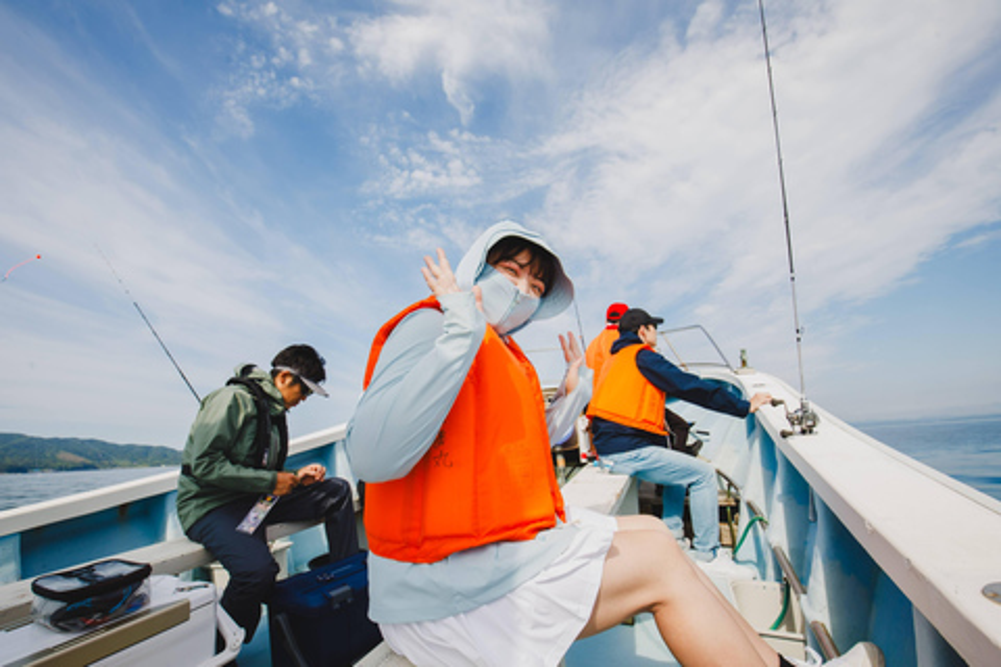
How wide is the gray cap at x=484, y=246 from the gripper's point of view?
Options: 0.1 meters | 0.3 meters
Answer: 0.3 meters
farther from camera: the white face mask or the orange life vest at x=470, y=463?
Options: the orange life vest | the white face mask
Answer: the white face mask
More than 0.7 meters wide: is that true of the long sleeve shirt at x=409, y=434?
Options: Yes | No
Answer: No
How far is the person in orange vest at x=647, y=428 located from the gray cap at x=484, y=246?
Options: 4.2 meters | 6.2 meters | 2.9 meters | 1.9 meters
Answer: 1.9 meters
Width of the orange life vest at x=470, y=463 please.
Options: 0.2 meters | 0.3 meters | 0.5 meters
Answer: 0.5 meters
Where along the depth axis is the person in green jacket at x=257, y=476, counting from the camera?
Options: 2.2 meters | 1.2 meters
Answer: 2.2 meters
